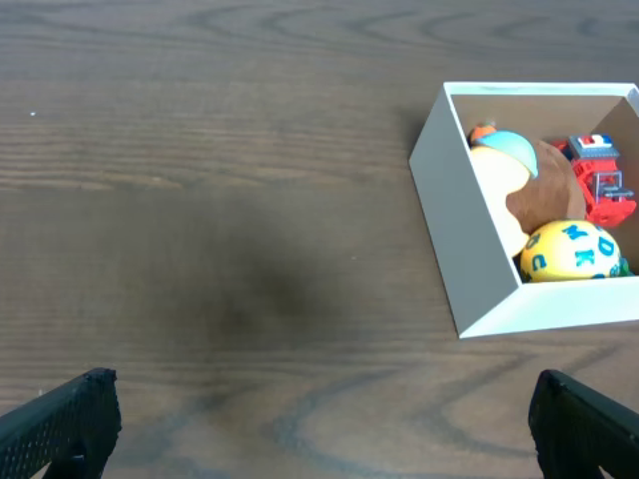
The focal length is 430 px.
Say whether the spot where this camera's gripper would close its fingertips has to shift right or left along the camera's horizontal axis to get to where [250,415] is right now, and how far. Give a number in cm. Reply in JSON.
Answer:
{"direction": "left", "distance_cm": 4.8}

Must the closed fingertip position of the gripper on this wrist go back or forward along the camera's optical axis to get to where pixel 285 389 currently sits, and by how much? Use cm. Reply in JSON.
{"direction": "forward", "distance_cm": 22.4}

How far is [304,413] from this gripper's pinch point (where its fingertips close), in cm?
23.6

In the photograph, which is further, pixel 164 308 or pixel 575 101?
pixel 575 101

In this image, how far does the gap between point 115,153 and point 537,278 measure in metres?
0.39

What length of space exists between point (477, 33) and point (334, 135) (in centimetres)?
28.3

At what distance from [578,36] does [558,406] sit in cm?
68.0

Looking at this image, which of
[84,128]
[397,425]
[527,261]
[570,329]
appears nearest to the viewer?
[397,425]

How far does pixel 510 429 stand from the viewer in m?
0.32

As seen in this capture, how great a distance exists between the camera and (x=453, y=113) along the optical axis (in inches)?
13.18

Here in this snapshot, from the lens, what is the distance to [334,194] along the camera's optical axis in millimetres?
414

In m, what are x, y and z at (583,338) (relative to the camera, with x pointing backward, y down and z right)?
(-0.367, 0.085, 0.226)

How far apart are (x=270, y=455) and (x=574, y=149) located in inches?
14.00

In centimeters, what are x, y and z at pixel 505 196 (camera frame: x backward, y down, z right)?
(-31.9, -3.2, 13.7)

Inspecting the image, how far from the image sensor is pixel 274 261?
0.37m

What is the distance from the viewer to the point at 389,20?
56.7 centimetres

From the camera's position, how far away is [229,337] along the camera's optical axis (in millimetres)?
334

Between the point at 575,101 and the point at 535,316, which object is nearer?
the point at 535,316

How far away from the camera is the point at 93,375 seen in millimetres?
90

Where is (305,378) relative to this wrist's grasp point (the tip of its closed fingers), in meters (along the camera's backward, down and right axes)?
(-0.229, 0.071, -0.009)

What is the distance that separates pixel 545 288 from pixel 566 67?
425 mm

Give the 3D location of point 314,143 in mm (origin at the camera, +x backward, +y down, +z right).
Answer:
(-444, -99, -5)

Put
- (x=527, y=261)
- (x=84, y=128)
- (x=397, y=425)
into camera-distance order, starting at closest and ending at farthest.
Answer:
(x=397, y=425) < (x=527, y=261) < (x=84, y=128)

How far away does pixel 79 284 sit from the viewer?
1.118 feet

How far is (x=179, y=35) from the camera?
1.660ft

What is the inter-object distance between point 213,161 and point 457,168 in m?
0.23

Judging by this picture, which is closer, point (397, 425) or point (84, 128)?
point (397, 425)
